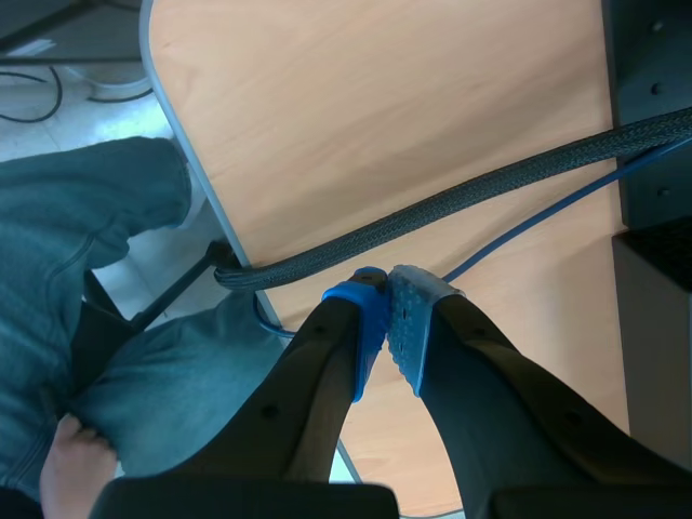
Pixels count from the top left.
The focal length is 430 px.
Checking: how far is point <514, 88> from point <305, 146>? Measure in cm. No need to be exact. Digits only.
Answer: 12
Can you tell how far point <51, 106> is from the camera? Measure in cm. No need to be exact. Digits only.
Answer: 90
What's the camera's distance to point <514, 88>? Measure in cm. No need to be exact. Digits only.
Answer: 24
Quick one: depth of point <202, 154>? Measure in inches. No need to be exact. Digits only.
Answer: 10
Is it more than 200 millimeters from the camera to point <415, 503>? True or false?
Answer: True.
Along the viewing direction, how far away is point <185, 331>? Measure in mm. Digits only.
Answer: 634
